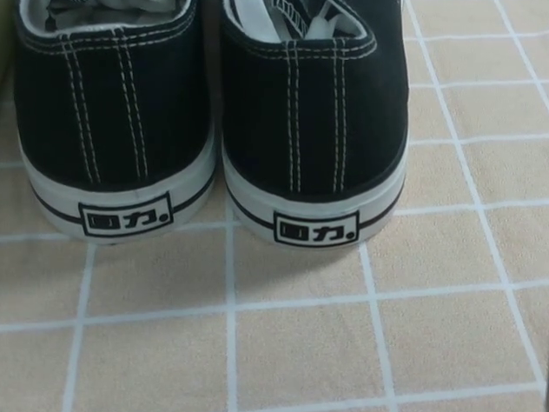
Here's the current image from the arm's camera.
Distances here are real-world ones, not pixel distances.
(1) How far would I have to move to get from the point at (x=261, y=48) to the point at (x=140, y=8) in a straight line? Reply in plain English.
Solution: The actual distance between the point at (x=261, y=48) and the point at (x=140, y=8) is close to 56 millimeters.
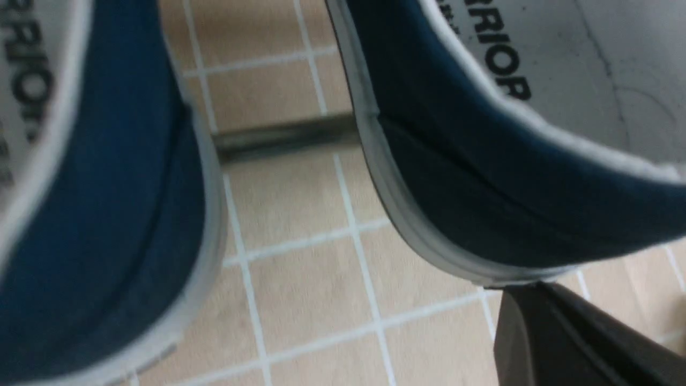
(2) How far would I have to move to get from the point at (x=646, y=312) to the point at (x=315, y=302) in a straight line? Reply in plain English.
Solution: The actual distance between the point at (x=646, y=312) and the point at (x=315, y=302) is close to 153 millimeters.
